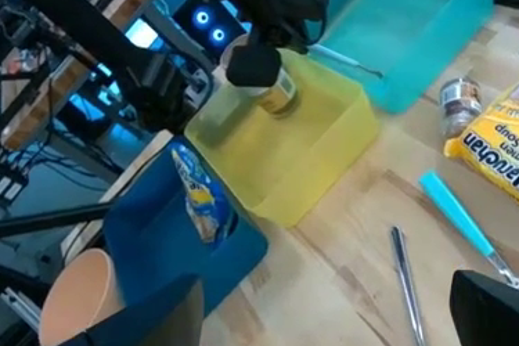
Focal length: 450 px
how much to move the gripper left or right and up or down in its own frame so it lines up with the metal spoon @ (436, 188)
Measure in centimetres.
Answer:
Move 13 cm right and 7 cm down.
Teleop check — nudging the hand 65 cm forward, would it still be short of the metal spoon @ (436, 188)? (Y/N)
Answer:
N
